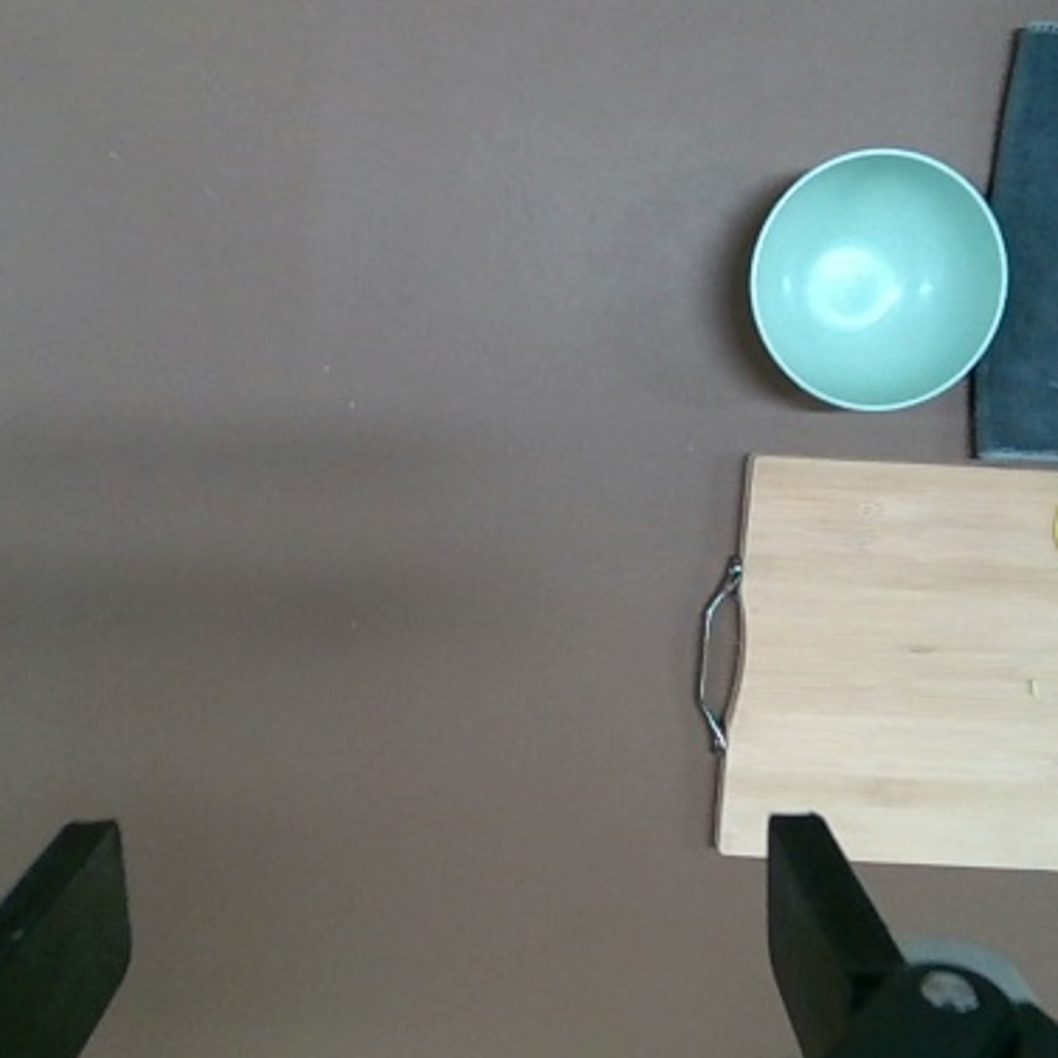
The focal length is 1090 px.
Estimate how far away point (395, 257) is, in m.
0.599
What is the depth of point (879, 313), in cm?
59.5
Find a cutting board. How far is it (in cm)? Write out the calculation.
Position in the image: (938, 685)
Edges: (1002, 868), (1023, 469)
Size in pixels = sqrt((1023 - 1002)^2 + (868 - 469)^2) = 400 px
Physical size ≈ 23.7 cm
Depth = focal length * physical size / size in pixels = 1090 * 23.7 / 400 = 64.6 cm
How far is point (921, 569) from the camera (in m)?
0.615
